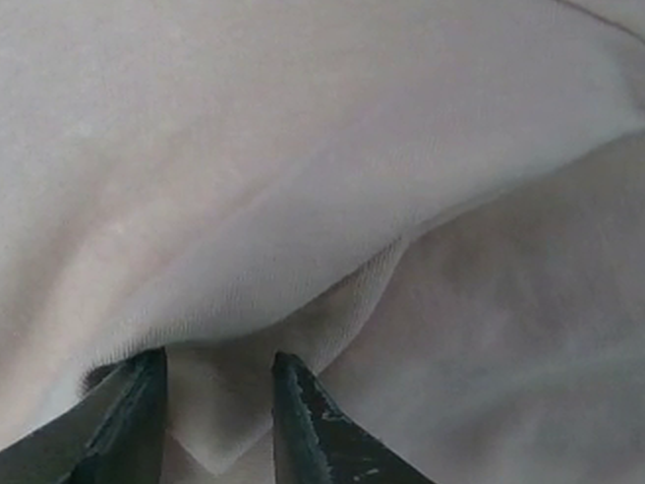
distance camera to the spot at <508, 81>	0.132 metres
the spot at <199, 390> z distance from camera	0.155 metres
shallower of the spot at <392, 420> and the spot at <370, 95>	the spot at <370, 95>
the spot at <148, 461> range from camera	0.121 metres
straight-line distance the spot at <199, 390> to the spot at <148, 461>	0.034 metres
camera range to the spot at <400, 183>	0.137 metres
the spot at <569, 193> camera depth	0.143 metres
